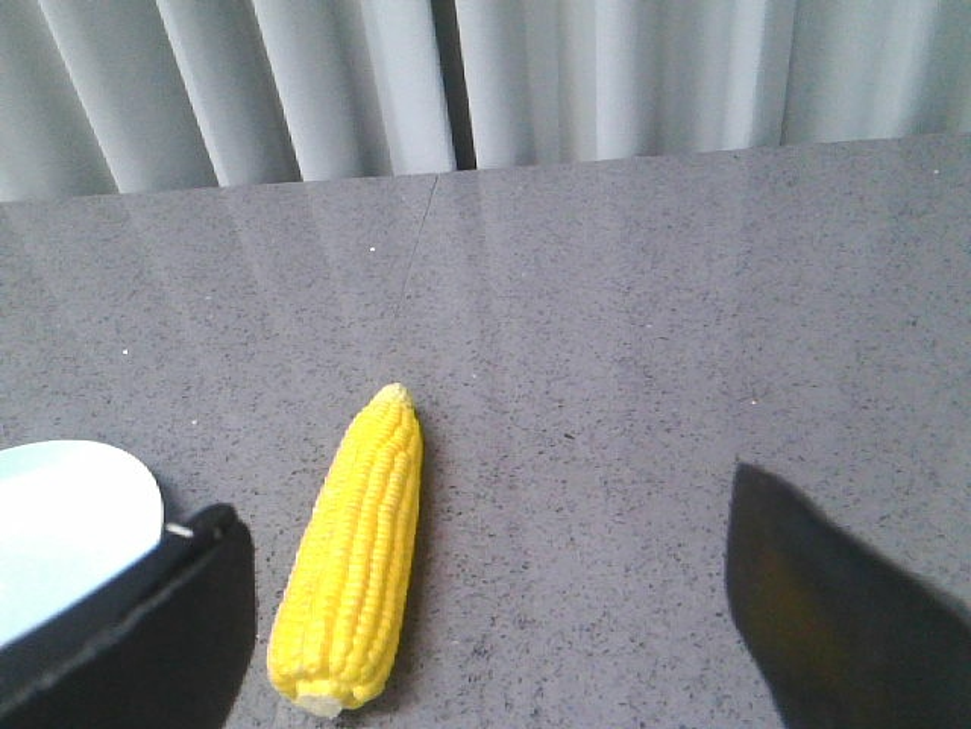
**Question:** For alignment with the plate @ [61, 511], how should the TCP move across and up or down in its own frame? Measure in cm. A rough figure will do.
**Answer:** It's 23 cm to the left and 16 cm down.

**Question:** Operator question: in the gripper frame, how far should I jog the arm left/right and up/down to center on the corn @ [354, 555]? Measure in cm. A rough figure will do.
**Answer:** Aligning the claw with the corn @ [354, 555] in gripper coordinates takes 6 cm to the left and 12 cm down.

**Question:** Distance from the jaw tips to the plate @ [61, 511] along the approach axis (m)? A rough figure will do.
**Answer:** Estimated 0.26 m.

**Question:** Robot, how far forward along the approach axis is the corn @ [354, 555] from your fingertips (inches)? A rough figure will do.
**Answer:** Approximately 7 in.

